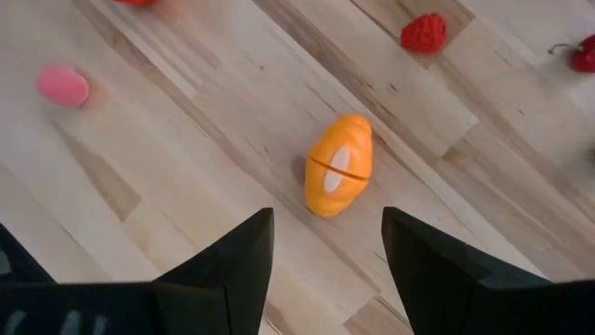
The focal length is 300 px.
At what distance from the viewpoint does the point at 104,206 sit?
26.6 centimetres

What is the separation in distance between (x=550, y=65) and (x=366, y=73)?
0.11 m

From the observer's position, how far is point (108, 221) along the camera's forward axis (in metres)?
0.27

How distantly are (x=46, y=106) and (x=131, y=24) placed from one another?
0.367 ft

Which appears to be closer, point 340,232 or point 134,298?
point 134,298

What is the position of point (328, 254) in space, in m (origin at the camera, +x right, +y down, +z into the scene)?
(0.019, 0.066, 0.231)

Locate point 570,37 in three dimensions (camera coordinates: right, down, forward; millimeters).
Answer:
(164, -80, 184)

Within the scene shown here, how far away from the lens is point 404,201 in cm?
21.5

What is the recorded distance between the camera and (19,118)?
27.4 centimetres

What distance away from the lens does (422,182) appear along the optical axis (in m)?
0.21

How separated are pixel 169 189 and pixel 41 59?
0.539ft

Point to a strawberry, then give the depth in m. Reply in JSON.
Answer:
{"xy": [423, 33], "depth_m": 0.184}

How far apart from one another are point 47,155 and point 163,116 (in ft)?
0.41

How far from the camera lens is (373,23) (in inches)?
8.07

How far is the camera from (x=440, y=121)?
20.4 centimetres

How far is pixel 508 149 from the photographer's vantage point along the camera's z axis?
0.650 feet

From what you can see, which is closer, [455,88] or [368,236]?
[455,88]

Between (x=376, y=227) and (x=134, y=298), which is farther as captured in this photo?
(x=376, y=227)

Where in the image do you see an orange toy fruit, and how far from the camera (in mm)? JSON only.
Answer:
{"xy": [339, 167], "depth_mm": 188}
